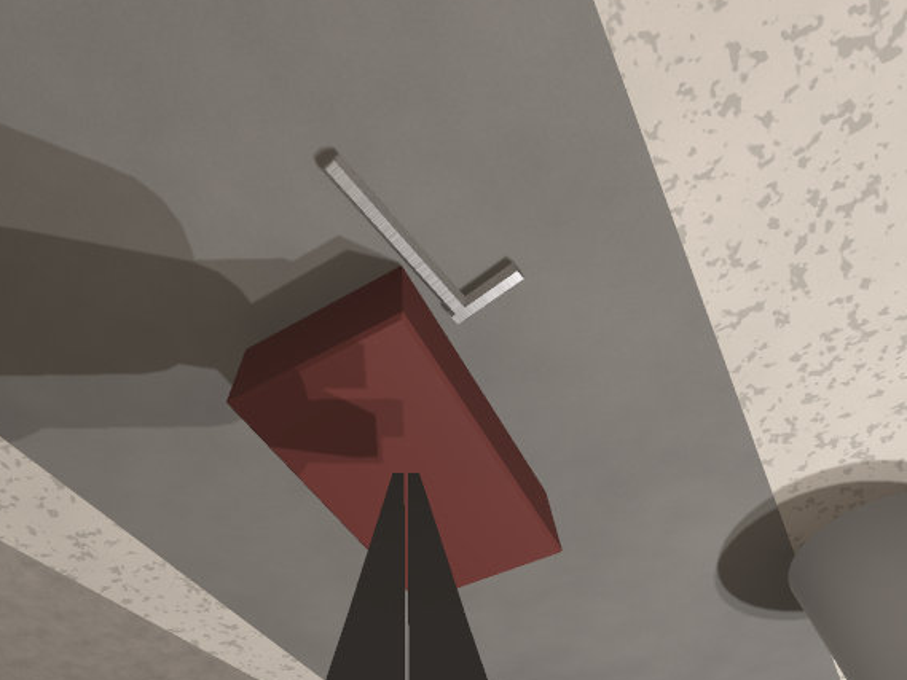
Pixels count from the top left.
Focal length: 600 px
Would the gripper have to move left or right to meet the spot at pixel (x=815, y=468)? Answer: Right.
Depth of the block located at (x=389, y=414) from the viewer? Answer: Approx. 15.5 centimetres.
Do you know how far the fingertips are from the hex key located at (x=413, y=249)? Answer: Approx. 6.1 centimetres.
